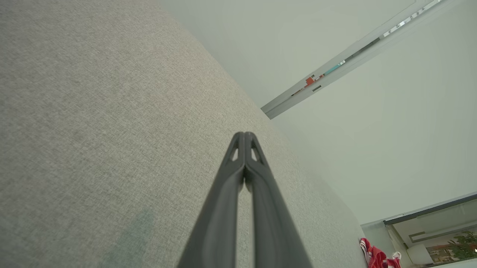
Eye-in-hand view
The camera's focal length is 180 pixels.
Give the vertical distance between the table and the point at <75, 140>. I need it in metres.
approx. 0.000 m
